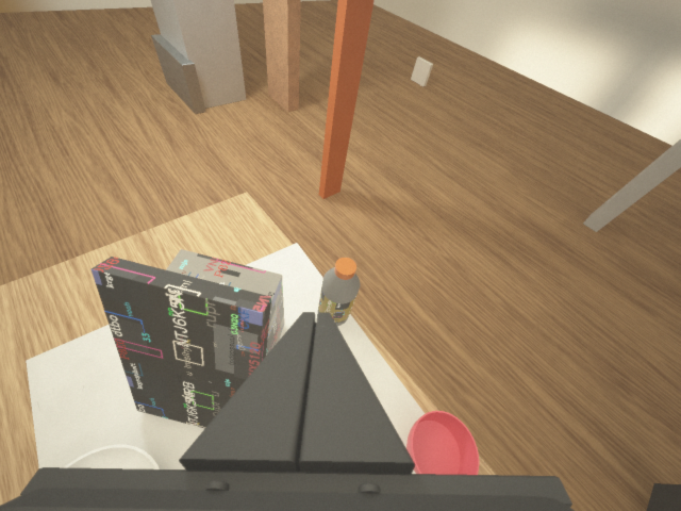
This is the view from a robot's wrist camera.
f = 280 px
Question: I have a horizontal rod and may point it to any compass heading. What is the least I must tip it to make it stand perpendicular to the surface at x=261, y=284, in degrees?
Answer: About 90°.

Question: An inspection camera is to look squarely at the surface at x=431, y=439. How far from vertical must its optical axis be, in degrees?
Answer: About 0°.

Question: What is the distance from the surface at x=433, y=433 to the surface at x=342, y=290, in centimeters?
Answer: About 25 cm.

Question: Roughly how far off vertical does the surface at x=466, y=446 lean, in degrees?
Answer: About 10°.

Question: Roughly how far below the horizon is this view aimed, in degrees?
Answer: About 53°.

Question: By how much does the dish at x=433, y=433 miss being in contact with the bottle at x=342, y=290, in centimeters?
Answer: About 18 cm.

